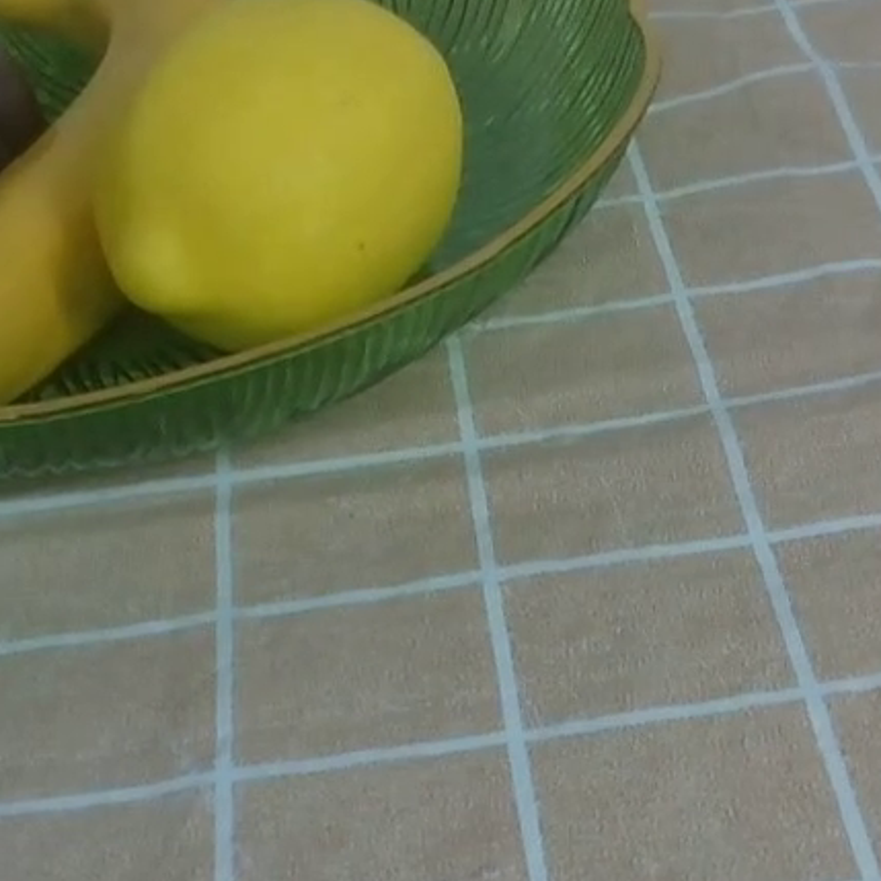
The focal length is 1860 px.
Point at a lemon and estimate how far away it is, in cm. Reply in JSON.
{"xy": [280, 175], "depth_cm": 35.0}
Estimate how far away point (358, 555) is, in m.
0.34
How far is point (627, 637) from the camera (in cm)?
31.6
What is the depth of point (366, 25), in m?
0.38
